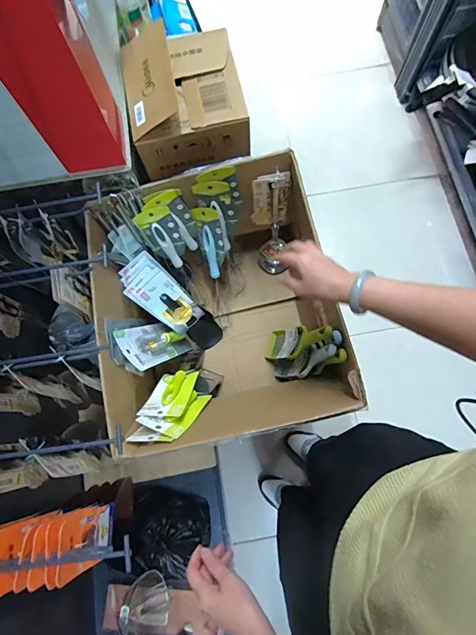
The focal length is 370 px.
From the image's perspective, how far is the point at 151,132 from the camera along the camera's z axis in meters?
0.671

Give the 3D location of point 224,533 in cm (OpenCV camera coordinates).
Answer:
(-3.7, 61.7, 106.3)

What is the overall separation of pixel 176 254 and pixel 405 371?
68.1 centimetres

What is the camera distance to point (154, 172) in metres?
0.733

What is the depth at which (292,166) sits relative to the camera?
2.325 ft

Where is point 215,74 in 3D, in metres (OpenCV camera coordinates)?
(-0.042, -0.452, 0.694)

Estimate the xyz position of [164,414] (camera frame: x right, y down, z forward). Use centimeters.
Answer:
(-12.8, 16.8, 64.4)

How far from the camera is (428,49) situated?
1.377m

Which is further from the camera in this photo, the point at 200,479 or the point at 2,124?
the point at 200,479

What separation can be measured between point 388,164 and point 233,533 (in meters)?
1.524

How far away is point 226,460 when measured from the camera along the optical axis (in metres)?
1.222

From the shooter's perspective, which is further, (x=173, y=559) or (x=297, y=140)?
(x=297, y=140)

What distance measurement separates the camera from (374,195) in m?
1.472

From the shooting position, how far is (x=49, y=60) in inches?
18.21

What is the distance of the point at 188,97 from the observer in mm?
688

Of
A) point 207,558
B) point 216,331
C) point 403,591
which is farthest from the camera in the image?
point 216,331

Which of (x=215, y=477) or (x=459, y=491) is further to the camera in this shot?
(x=215, y=477)

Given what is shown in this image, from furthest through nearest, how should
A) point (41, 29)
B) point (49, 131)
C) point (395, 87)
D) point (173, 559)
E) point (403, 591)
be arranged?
1. point (395, 87)
2. point (173, 559)
3. point (49, 131)
4. point (41, 29)
5. point (403, 591)

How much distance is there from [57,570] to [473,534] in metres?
0.485

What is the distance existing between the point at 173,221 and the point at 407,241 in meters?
1.084

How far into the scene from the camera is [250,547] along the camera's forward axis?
1.146 meters

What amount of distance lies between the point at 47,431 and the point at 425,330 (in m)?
0.866

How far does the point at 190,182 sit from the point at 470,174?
1070 mm
